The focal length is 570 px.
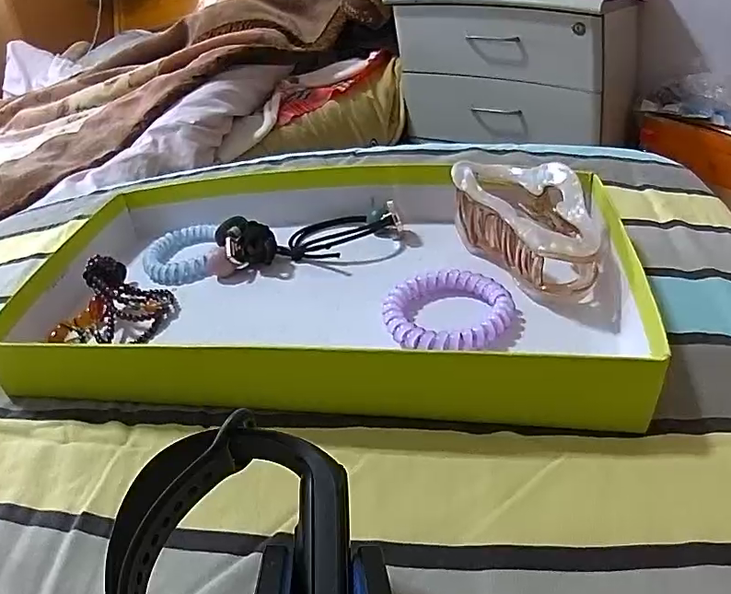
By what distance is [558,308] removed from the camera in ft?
0.769

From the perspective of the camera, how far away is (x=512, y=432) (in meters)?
0.182

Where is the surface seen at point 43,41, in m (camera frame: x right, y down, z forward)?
(-1.170, -1.056, 1.773)

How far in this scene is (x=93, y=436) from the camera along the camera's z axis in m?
0.199

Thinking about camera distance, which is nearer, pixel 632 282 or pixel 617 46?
pixel 632 282

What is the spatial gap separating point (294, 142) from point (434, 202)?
26.98 inches

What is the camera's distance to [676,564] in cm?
13.4

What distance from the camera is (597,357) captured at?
0.160 metres

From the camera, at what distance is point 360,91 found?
103.8 centimetres

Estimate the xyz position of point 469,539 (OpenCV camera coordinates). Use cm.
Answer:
(3.1, 6.8, 15.0)

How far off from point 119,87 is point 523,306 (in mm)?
1137

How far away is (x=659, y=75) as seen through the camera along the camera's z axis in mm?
1127

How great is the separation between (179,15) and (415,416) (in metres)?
2.060

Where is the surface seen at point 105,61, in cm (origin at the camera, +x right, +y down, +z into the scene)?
(-65.3, -65.9, 130.1)

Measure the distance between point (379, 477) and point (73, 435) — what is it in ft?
0.413

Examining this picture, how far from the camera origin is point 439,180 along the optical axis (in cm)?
29.6

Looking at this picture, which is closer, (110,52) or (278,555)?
(278,555)

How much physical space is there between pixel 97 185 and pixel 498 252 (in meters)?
0.549

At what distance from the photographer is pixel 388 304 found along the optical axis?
0.759 ft

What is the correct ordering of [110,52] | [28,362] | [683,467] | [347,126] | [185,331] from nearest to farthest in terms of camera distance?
1. [683,467]
2. [28,362]
3. [185,331]
4. [347,126]
5. [110,52]

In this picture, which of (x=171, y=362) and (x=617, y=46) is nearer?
(x=171, y=362)

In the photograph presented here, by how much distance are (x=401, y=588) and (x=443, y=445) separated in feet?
0.175

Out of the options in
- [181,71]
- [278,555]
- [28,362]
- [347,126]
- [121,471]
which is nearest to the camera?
[278,555]
